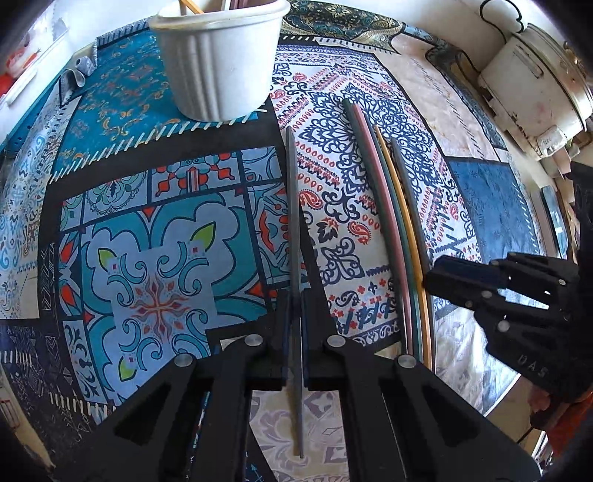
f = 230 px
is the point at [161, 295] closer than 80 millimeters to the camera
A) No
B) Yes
A
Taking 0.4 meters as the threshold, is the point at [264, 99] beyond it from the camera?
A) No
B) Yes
A
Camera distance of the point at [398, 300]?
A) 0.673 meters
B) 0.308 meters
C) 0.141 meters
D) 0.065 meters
C
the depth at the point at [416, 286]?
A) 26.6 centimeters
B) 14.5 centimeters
B
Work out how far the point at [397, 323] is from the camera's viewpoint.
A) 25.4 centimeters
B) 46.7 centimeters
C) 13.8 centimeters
C
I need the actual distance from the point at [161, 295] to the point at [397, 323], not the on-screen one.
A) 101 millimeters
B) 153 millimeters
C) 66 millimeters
B
